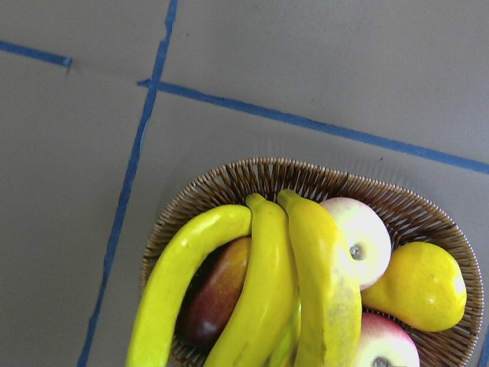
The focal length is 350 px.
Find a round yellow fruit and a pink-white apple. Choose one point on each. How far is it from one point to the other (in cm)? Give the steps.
Round yellow fruit: at (420, 290), depth: about 28.5 cm
Pink-white apple: at (362, 227), depth: about 28.7 cm
Difference across the image: about 6.9 cm
Depth difference = 28.7 - 28.5 = 0.2 cm
Total distance = sqrt(difference across the image^2 + depth difference^2) = sqrt(6.9^2 + 0.2^2) = 6.9 cm
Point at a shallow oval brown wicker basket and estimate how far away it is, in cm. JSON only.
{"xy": [411, 218], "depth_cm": 33.2}
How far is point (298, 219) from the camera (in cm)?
26.9
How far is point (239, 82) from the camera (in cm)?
36.0
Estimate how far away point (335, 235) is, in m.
0.26
